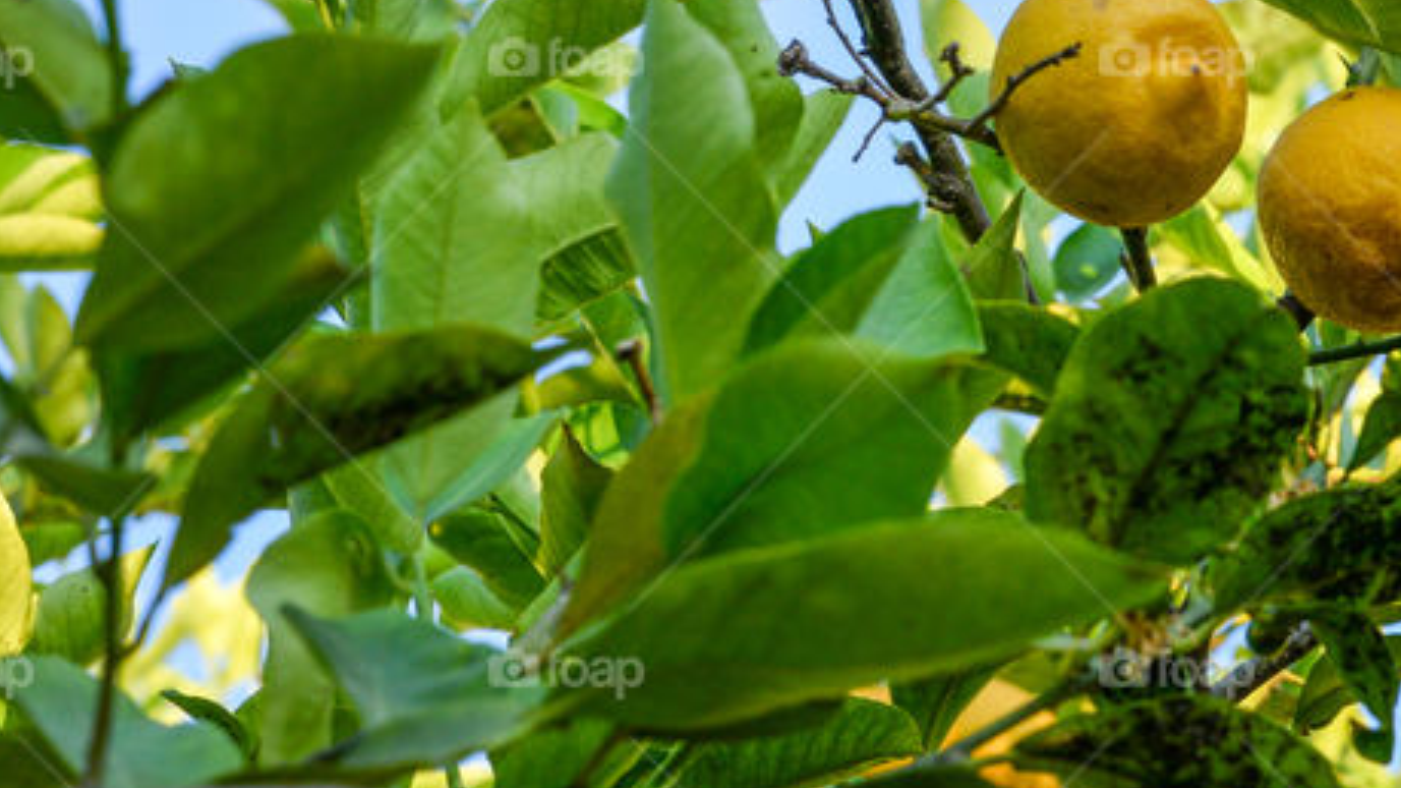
Estimate the camera's range to the dark spotted leaf near (334, 416). Measure in m. A rough figure will do. Just the number.
0.67

